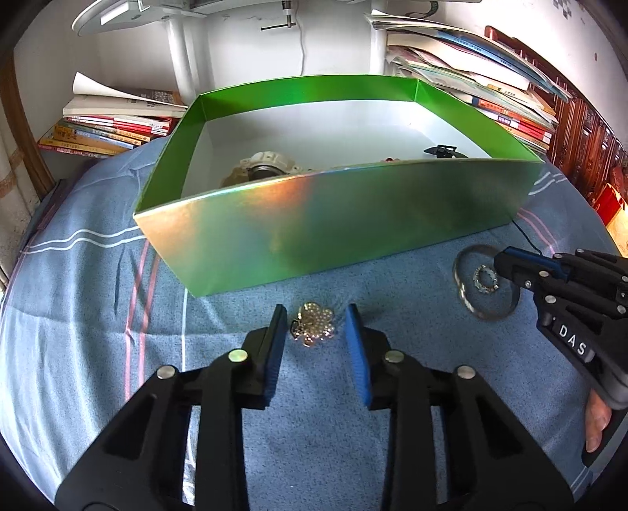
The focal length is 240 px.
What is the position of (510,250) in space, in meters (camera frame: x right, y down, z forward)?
(0.142, 0.000, 0.132)

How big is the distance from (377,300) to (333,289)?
2.7 cm

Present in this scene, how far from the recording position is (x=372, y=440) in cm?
8.7

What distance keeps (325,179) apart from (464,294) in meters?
0.117

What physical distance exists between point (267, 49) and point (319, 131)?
26.8cm

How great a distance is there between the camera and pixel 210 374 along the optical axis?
0.212ft

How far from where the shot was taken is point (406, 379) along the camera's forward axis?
0.208 feet

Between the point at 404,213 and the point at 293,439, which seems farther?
the point at 404,213

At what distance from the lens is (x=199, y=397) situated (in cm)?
6.2

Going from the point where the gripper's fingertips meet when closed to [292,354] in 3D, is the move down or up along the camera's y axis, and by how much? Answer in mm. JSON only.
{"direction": "down", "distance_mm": 20}

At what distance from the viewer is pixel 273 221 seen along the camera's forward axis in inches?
4.09

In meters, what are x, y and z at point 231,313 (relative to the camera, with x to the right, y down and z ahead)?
(-0.048, 0.037, 0.133)

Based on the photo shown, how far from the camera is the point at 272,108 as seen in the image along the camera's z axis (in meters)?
0.237

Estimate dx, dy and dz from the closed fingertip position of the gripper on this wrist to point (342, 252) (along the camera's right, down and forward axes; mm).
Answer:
(16, -33, 6)

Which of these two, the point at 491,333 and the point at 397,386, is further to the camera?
the point at 491,333

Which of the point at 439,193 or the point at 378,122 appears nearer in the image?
the point at 439,193

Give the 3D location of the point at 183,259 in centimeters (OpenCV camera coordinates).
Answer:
(-6.5, 0.5, 10.8)

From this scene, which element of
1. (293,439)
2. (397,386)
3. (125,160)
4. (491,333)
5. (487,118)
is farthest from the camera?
(125,160)

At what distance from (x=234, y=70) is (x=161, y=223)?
443 millimetres

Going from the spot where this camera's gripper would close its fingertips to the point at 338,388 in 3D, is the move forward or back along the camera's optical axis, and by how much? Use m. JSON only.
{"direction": "back", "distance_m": 0.025}

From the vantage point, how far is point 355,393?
4.08 inches

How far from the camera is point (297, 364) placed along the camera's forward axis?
114 millimetres

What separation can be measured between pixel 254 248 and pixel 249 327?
0.046m

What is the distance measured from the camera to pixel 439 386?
6.3cm

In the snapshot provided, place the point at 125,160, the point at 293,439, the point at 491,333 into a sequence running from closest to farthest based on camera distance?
the point at 293,439, the point at 491,333, the point at 125,160

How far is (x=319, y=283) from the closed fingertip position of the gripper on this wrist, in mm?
20

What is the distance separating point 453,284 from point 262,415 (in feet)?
0.454
